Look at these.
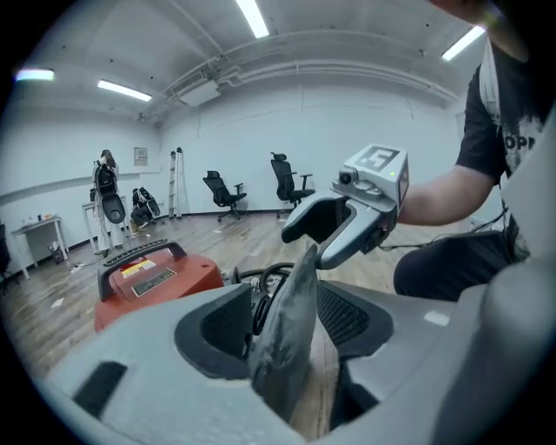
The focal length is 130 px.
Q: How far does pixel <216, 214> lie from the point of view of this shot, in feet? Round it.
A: Approx. 11 feet
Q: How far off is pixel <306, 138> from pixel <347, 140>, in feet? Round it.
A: Approx. 3 feet
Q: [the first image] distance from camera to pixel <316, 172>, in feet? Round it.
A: Approx. 8 feet
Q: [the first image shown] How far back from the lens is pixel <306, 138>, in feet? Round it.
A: Approx. 8 feet
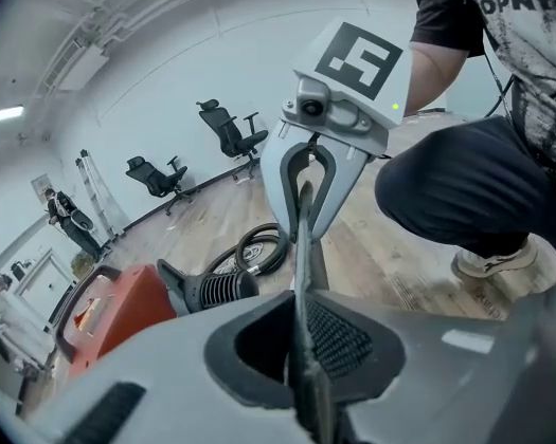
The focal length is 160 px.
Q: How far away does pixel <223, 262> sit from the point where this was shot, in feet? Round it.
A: Approx. 3 feet
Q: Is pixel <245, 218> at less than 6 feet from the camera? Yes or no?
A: Yes
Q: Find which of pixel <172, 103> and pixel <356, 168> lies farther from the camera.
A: Pixel <172, 103>
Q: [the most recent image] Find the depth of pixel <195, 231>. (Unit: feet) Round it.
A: Approx. 4 feet
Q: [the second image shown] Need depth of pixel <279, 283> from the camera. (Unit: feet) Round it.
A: Approx. 2 feet
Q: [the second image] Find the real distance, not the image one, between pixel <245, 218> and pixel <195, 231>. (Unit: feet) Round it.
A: Approx. 2 feet
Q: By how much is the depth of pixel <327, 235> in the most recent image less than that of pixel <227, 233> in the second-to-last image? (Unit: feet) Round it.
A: 3 feet
